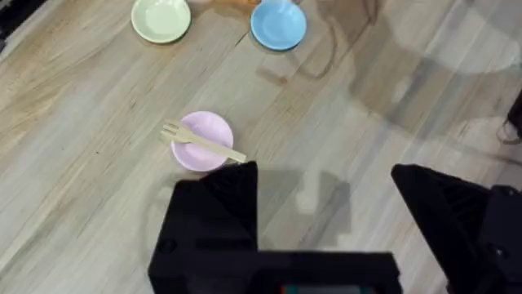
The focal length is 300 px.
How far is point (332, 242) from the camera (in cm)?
38.7
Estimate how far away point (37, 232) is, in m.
0.359
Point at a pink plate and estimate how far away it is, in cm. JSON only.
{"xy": [205, 122], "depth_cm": 39.2}
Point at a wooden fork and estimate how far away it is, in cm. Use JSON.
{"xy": [176, 131], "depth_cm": 38.2}
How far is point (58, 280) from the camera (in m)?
0.352
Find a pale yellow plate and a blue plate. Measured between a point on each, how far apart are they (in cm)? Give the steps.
Pale yellow plate: pixel (160, 16), depth ≈ 41.5 cm
Blue plate: pixel (278, 20), depth ≈ 42.9 cm
Difference in the image plane ≈ 16.6 cm
Depth difference = 42.9 − 41.5 = 1.4 cm
Distance = √(difference in the image plane² + depth difference²) = √(16.6² + 1.4²) = 16.7 cm
